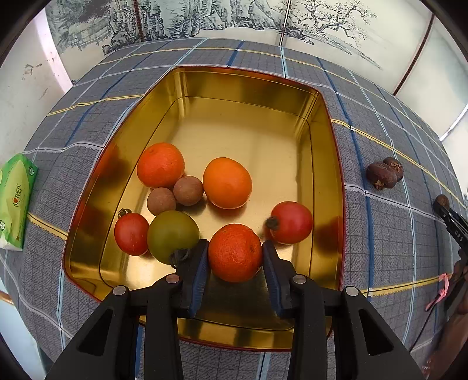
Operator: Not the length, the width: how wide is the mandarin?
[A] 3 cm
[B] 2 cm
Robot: [A] 3 cm
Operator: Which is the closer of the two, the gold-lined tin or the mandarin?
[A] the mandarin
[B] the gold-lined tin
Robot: [A] the mandarin
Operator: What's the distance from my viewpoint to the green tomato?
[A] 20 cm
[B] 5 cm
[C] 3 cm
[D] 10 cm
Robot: [D] 10 cm
